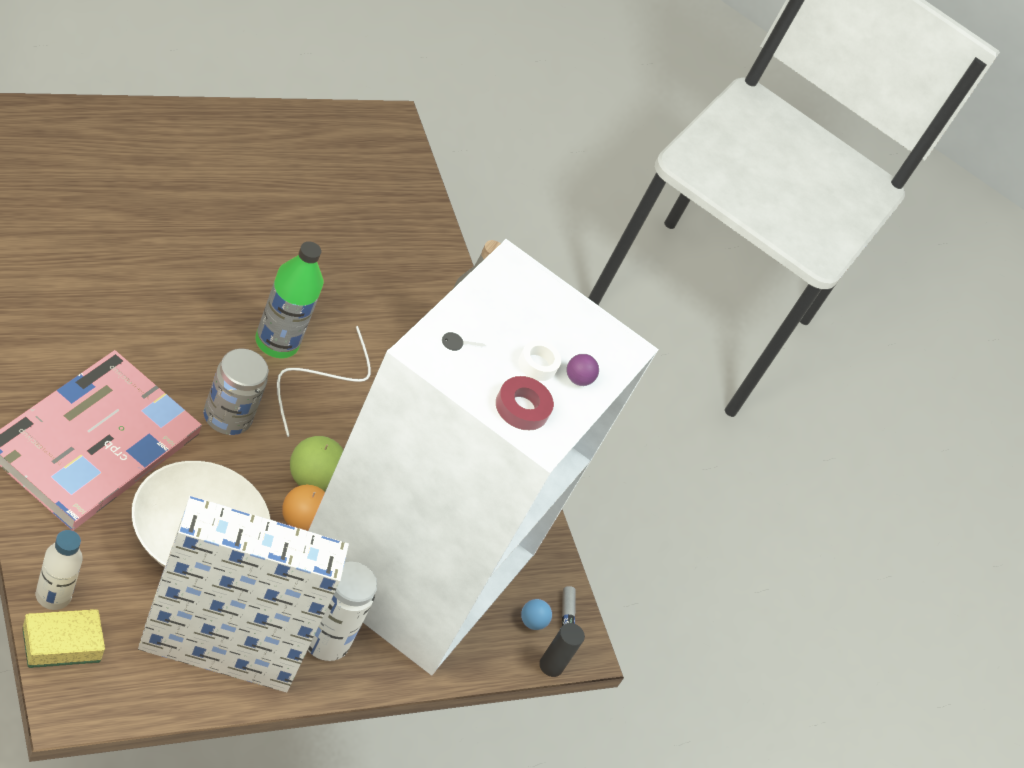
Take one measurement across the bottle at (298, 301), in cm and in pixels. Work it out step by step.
True size ≈ 6.5 cm
Endpoints: (271, 291), (314, 307)
Size in the image = √((314 - 271)² + (307 - 291)²) = 46 px
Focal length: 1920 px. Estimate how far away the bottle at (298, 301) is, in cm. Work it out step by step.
Depth = focal length × true size / size in the image = 1920 × 6.5 / 46 = 271.3 cm
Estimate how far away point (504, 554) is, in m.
2.440
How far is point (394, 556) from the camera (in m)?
2.481
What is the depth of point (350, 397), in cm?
283.4
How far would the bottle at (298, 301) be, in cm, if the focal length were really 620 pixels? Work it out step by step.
Depth = focal length × true size / size in the image = 620 × 6.5 / 46 = 87.6 cm
